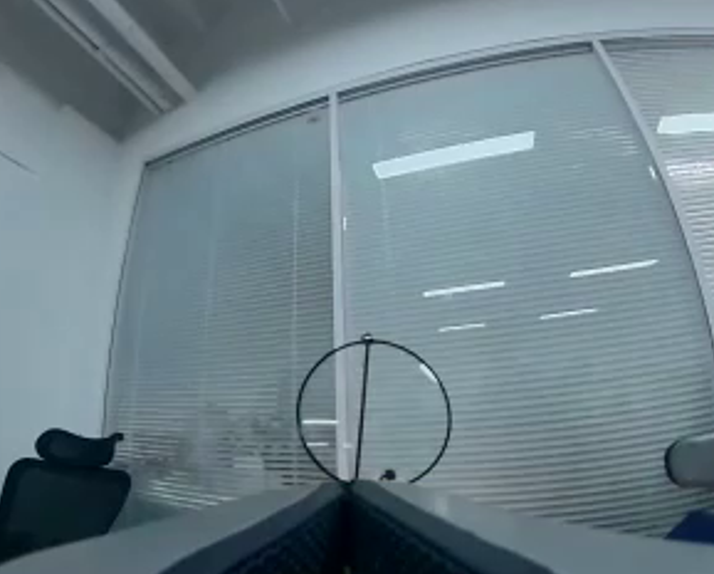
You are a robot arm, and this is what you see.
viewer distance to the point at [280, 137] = 155 cm.
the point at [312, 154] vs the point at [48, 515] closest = The point at [48, 515].
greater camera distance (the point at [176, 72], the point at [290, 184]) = The point at [176, 72].
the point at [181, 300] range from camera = 142 cm.
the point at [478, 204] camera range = 118 cm.
